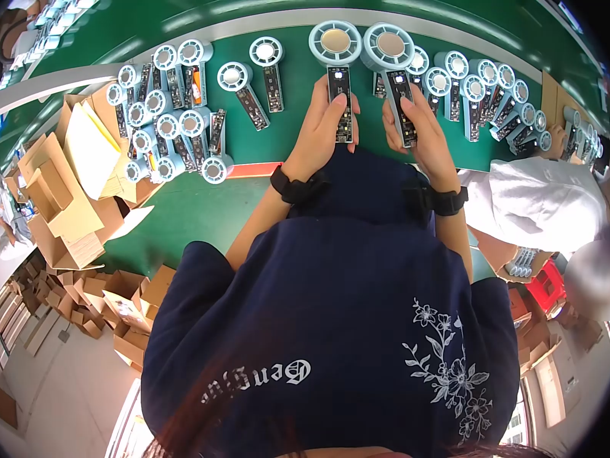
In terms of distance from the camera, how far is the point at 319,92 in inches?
9.79

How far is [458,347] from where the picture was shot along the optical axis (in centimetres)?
16.2

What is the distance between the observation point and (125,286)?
1812 mm

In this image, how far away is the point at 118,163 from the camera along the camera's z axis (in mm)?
498

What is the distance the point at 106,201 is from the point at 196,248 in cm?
107.4

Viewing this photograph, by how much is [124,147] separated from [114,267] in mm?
2048

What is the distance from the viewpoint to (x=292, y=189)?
299mm

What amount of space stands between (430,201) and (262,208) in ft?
0.785

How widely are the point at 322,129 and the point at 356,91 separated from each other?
236 mm

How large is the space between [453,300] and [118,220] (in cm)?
140.1

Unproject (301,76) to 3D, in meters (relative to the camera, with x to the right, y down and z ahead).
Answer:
(-0.001, -0.313, 0.406)

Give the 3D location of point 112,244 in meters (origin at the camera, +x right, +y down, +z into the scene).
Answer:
(-1.708, 0.139, 1.551)

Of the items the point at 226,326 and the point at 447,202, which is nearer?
the point at 226,326

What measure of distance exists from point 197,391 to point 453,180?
344 millimetres

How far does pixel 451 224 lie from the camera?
0.918 feet

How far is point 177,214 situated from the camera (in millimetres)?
1421

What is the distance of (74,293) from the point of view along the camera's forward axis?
1720mm

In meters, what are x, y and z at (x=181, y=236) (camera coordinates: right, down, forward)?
(-0.860, 0.050, 1.470)

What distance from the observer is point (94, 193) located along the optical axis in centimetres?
52.9
